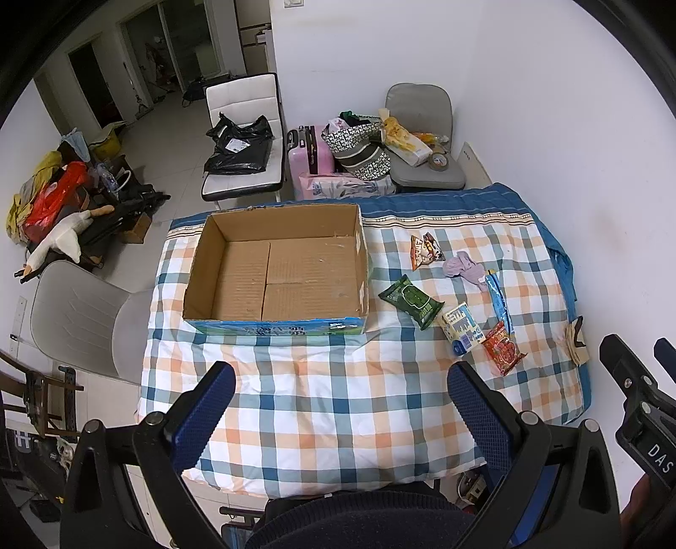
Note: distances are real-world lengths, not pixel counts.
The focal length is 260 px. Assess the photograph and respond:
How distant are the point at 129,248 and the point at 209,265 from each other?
1649 millimetres

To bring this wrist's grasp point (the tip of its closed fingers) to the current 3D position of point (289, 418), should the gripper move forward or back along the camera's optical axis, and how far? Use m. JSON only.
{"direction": "forward", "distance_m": 0.298}

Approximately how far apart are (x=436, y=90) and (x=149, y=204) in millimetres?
2072

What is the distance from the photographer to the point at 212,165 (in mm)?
1110

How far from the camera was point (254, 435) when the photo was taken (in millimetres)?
409

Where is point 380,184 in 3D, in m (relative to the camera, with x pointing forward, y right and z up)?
(1.250, 0.211, 0.526)

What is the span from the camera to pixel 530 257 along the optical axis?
23.26 inches

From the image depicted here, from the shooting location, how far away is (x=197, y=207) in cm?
163.7

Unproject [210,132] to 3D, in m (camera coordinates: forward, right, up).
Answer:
(1.081, -0.694, 0.828)

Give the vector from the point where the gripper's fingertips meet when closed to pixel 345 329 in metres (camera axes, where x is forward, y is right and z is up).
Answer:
(0.335, 0.011, -0.042)

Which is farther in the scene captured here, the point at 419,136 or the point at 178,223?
the point at 419,136

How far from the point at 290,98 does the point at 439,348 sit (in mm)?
1393

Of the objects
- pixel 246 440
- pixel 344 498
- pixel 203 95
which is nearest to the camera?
pixel 344 498

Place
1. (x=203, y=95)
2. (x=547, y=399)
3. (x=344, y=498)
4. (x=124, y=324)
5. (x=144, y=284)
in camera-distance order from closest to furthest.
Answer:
(x=344, y=498) → (x=547, y=399) → (x=124, y=324) → (x=144, y=284) → (x=203, y=95)

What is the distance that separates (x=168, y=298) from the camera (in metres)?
0.535

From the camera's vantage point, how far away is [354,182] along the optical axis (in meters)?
1.244

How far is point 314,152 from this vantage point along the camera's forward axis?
116.3 centimetres

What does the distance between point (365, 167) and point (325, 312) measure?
0.944 meters

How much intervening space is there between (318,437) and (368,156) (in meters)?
1.195

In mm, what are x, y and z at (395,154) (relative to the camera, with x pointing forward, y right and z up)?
(1217, 293, 696)

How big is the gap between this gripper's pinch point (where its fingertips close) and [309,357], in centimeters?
37.7

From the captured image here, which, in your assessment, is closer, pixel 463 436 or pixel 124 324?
pixel 463 436

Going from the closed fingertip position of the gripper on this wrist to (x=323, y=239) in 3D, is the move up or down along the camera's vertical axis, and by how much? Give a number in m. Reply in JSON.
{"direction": "up", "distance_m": 0.147}

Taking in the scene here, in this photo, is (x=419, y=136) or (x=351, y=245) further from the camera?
(x=419, y=136)

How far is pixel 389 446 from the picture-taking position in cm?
41.9

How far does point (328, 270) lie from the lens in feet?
1.887

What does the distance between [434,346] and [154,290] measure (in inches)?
27.63
